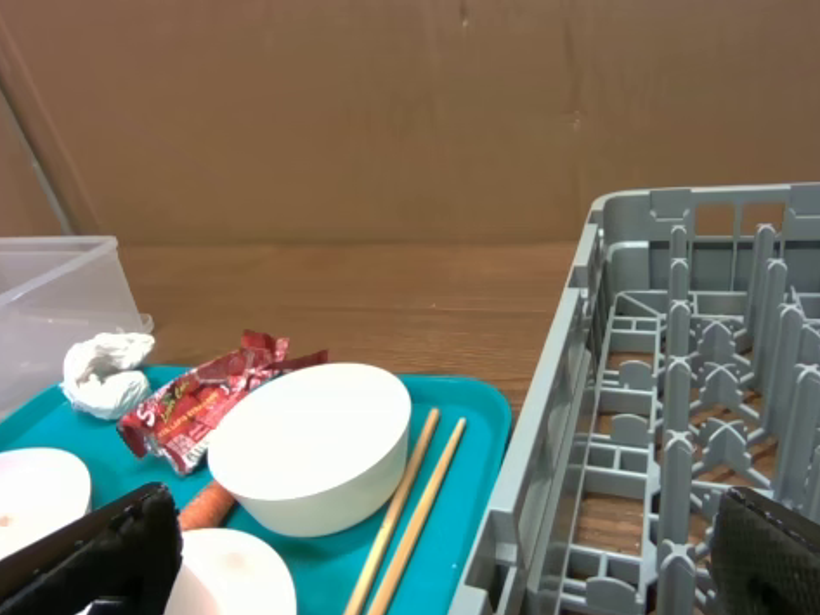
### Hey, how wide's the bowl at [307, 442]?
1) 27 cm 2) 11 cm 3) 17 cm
2)

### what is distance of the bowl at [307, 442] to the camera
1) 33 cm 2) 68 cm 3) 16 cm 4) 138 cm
1)

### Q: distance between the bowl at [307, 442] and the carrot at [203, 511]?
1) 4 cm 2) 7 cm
2)

